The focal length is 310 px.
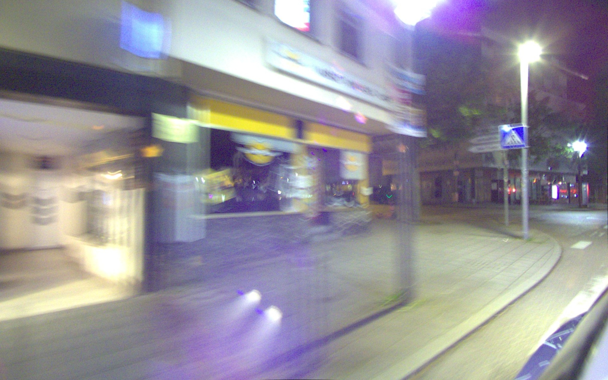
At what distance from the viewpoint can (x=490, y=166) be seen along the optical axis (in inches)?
1089

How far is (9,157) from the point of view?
8.05 meters

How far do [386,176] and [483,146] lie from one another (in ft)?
103

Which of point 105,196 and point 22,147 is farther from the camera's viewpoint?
point 22,147

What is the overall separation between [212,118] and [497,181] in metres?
29.6

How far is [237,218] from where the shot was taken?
22.1ft

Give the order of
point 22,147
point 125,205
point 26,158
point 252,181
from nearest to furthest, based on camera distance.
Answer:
point 125,205 < point 22,147 < point 26,158 < point 252,181

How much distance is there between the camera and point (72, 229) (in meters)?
9.23

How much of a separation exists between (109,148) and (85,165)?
148 centimetres

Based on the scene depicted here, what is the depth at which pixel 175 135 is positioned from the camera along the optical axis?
589 centimetres

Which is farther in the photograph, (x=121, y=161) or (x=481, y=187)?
(x=481, y=187)

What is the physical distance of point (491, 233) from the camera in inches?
381

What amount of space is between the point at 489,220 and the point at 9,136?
15687 mm

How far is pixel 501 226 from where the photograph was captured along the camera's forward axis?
38.7 ft

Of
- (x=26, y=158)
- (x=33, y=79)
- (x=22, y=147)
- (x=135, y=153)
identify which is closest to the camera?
(x=33, y=79)

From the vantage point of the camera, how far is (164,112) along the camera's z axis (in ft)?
15.3

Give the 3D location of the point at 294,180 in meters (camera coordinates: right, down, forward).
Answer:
(-0.14, -0.14, 8.12)

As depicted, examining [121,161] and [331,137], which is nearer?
[121,161]

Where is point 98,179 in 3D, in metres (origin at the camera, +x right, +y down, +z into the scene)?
(-3.60, -0.12, 5.61)

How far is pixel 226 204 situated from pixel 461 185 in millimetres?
29672

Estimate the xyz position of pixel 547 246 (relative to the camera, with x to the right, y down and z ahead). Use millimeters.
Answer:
(5953, 1385, 7564)

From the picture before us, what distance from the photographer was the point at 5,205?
8000mm

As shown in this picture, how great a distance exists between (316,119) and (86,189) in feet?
18.3
